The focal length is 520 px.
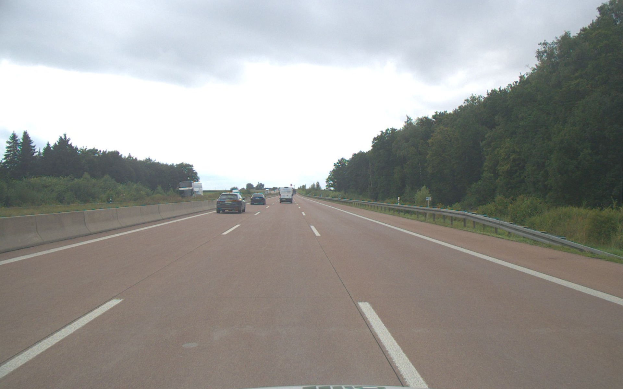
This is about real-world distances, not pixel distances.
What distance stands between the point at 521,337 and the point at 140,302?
4962 mm

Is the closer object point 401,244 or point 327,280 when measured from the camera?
point 327,280

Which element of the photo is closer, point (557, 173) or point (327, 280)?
point (327, 280)

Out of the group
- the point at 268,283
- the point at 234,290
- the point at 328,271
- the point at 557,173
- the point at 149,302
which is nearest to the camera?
the point at 149,302

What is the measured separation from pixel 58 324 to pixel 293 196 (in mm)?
73947

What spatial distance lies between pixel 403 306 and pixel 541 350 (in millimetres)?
2234

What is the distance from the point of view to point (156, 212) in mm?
28339

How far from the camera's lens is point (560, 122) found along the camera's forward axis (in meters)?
57.2

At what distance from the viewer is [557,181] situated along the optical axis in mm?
52935

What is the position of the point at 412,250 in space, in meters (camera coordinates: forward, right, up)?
(14.45, 2.65, -1.56)

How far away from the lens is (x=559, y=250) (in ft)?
49.3

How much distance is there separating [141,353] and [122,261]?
6.97m

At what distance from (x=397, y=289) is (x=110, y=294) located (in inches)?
175

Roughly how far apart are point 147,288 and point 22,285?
2088 mm

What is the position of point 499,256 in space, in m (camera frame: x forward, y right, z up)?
(13.23, 4.62, -1.58)

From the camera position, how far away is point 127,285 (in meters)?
8.69

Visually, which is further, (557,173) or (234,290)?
(557,173)

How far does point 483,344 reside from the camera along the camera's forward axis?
543cm

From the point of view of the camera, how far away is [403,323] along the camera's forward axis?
6.27 metres

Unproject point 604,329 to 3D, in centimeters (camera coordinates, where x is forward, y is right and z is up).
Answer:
(612, 337, -153)

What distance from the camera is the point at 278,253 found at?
13469 mm

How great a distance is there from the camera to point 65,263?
439 inches

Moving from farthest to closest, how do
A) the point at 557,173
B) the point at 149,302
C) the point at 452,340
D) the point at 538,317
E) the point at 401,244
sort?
the point at 557,173 → the point at 401,244 → the point at 149,302 → the point at 538,317 → the point at 452,340
